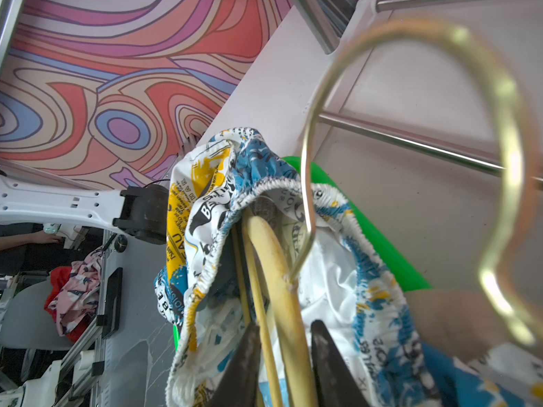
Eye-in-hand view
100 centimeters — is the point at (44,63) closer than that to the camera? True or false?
True.

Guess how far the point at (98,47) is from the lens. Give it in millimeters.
497 millimeters.

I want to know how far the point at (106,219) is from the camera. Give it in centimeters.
37.9 centimeters.

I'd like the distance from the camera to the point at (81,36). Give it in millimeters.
479 millimeters.

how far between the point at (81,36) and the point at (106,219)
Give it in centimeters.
36.7 centimeters.

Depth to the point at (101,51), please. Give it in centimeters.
50.3 centimeters.

